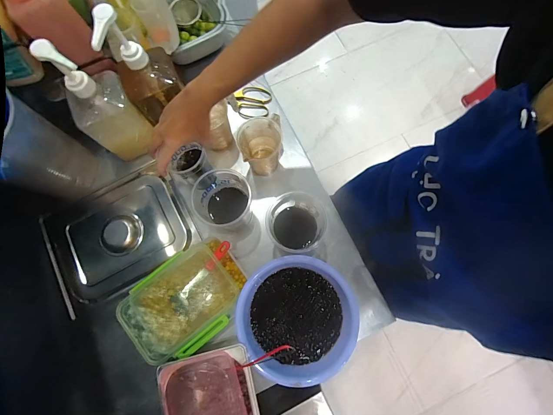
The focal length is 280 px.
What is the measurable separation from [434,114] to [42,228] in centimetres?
173.3

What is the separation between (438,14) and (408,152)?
11.93 inches

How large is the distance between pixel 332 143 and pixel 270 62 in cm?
122.2

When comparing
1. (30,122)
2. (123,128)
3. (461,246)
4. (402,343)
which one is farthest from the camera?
(402,343)

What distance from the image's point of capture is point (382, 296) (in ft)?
1.944

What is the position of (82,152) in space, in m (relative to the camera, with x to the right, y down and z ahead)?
(-0.432, -0.123, 0.626)

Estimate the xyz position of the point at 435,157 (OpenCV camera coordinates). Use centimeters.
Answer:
(20.5, -6.4, 36.2)

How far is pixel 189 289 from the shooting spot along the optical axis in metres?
0.536

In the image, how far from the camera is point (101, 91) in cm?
53.5

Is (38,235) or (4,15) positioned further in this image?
(38,235)

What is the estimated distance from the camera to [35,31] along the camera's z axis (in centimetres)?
46.5

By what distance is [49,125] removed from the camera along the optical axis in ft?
1.806

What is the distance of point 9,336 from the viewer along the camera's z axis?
1.853 ft

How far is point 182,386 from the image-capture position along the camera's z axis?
544 mm

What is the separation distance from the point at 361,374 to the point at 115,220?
47.03 inches

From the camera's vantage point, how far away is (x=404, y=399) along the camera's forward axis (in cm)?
120.0

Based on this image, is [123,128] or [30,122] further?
[123,128]

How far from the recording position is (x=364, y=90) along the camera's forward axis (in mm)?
1529

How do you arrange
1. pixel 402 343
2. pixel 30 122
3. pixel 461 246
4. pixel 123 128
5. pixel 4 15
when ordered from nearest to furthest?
pixel 461 246 → pixel 4 15 → pixel 30 122 → pixel 123 128 → pixel 402 343

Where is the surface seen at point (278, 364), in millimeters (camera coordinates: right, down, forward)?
(3, 294, 526)

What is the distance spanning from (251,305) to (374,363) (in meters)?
0.988

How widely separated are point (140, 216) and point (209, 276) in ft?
0.799

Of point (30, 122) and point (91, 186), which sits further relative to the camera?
point (91, 186)
